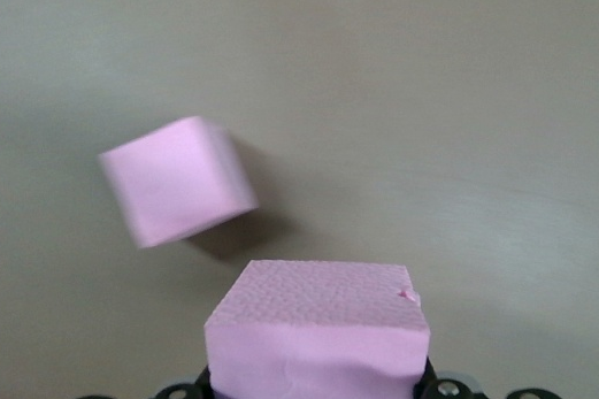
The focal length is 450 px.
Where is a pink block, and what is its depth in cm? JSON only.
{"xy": [319, 345], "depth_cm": 12.0}
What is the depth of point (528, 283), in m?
0.321
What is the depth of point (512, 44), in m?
0.328
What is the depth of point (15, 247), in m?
0.321
